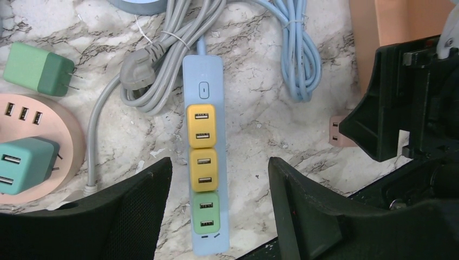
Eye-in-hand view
For someone standing across from the camera and looking straight back at it, is the pale blue power strip to the right or left of the green plug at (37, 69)?
left
Does a tool sliding straight from the green plug to the pale blue power strip move toward the image's right edge?
yes
